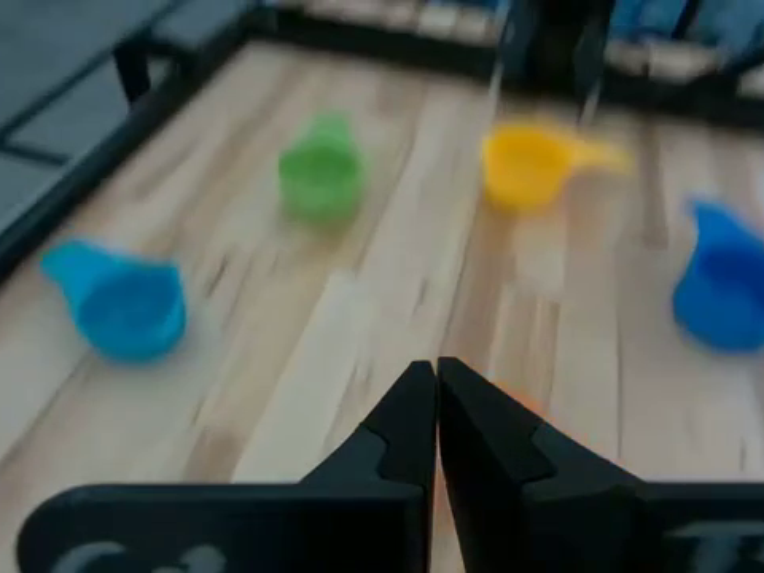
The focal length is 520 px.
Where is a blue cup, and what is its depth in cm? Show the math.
Position in the image: (120, 288)
Opposite edges: (62, 290), (185, 323)
Apparent size = sqrt((185 - 62)**2 + (323 - 290)**2) = 127 px
Physical size ~ 8.3 cm
Depth = focal length * physical size / apparent size = 520 * 8.3 / 127 = 34.0 cm
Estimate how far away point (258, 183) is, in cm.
46.4
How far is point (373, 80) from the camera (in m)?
0.590
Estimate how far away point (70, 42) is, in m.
2.339
